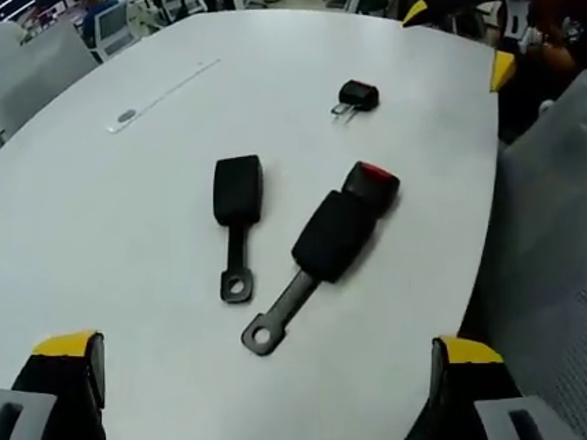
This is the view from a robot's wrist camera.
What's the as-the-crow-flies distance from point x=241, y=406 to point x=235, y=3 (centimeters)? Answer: My estimate is 384.7 centimeters.
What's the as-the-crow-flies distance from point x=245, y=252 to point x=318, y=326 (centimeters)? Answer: My estimate is 9.9 centimeters.
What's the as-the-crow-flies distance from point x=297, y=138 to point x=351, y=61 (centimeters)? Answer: My estimate is 25.5 centimeters.
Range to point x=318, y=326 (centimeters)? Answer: 22.8 centimeters from the camera.
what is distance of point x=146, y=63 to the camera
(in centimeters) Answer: Depth: 63.8 centimeters.
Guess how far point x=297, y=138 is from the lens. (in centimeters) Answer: It's 36.4 centimeters away.
